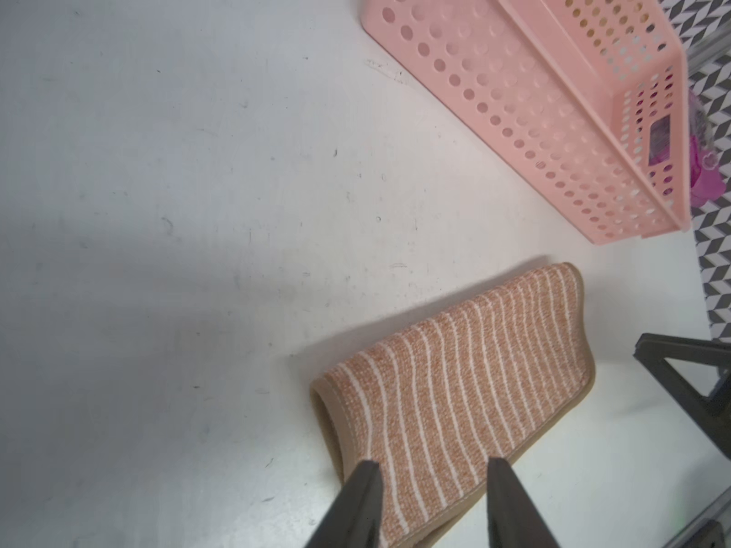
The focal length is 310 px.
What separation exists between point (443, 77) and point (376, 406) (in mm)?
229

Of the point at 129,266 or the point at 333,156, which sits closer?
the point at 129,266

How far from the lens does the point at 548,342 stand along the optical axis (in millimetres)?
255

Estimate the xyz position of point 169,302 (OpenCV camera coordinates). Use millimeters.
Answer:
(-93, 14, 158)

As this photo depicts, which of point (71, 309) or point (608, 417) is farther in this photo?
point (608, 417)

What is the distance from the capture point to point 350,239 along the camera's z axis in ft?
0.669

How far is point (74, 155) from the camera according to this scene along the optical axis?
0.155 m

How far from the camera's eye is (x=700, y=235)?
0.526 metres

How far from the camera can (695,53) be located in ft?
1.785

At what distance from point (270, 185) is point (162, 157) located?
5.1cm

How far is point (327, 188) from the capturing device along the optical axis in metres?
0.204

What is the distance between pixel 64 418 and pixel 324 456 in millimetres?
112

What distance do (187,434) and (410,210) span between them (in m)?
0.182

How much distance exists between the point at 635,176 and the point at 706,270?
505 mm

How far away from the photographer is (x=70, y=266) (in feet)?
0.481

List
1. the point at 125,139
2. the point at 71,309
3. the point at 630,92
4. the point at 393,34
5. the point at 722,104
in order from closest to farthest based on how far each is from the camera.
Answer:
1. the point at 71,309
2. the point at 125,139
3. the point at 393,34
4. the point at 630,92
5. the point at 722,104

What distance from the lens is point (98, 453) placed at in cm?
13.9

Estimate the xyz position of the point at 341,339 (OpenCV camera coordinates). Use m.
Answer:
(-0.013, 0.038, 0.188)

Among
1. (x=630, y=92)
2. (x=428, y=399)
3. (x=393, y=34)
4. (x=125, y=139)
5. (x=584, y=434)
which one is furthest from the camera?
(x=630, y=92)

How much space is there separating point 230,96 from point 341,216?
8.8 cm

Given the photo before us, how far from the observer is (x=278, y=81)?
0.205 meters

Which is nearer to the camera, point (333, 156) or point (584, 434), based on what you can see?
point (333, 156)

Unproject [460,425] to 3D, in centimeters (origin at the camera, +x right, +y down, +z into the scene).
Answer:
(6.7, 9.9, 20.4)
